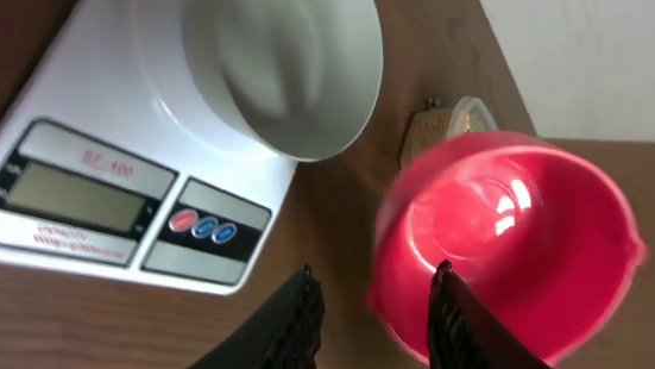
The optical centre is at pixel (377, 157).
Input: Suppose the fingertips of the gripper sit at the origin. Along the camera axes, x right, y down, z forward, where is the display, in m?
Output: (-0.144, -0.018, 0.073)
